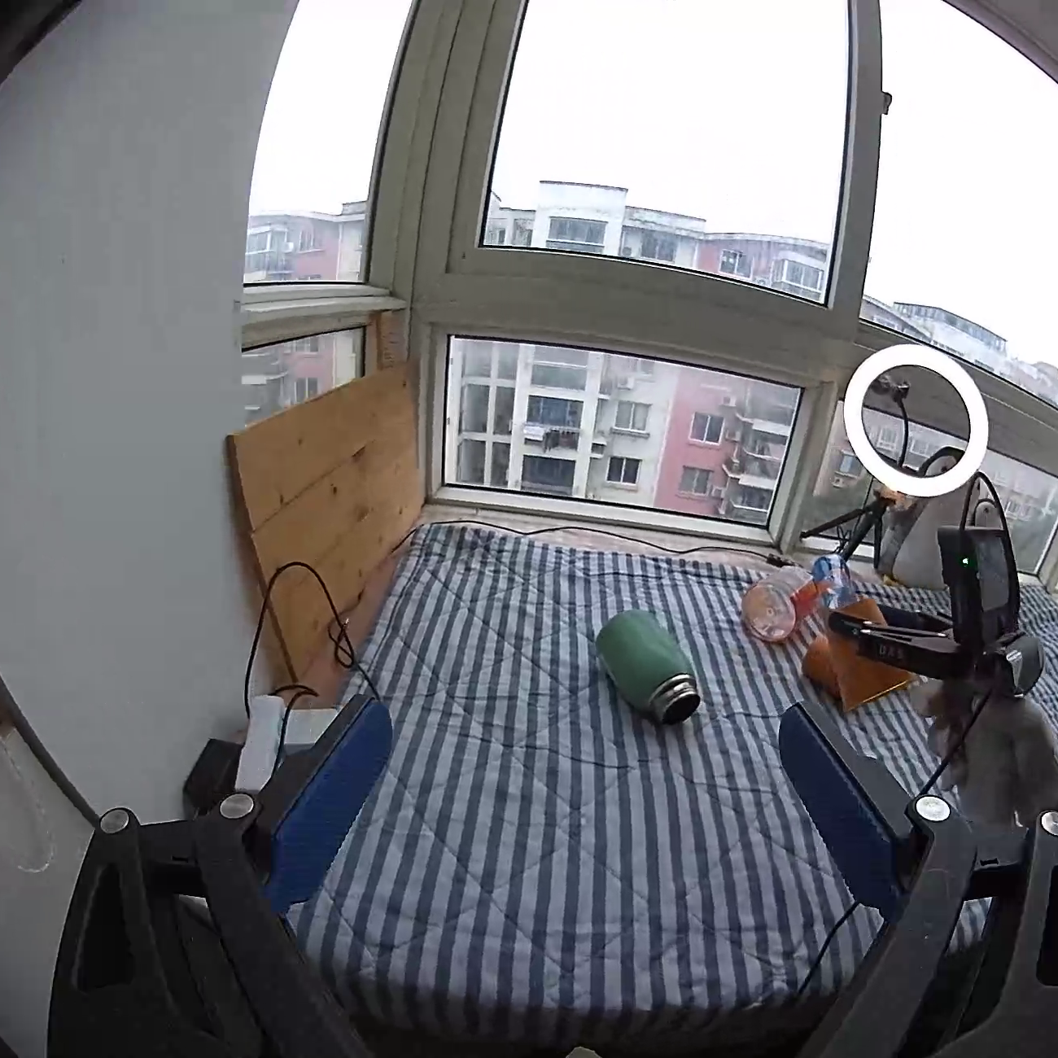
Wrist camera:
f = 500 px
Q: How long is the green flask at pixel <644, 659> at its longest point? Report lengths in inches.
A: 5.2 inches.
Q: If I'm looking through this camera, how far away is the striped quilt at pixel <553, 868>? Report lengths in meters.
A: 0.339 meters.
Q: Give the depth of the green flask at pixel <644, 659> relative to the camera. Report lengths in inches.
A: 19.8 inches.
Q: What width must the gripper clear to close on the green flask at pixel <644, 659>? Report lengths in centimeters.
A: 7.7 centimeters.
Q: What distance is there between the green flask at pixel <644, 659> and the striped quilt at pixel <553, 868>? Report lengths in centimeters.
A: 23.1 centimeters.
